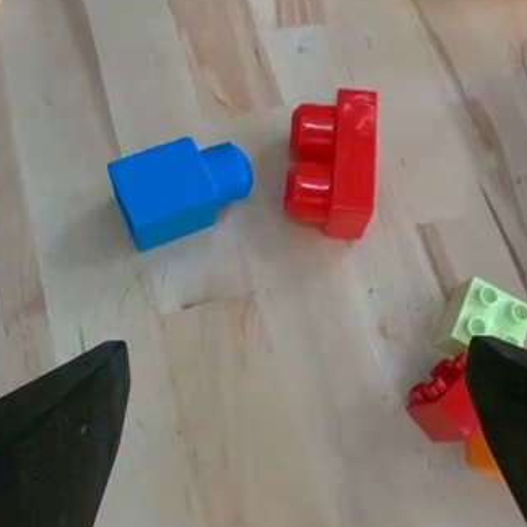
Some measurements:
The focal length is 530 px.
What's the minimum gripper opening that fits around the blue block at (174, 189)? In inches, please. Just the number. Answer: 1.5
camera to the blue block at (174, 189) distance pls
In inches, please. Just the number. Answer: 8.6
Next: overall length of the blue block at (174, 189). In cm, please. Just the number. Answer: 5.9
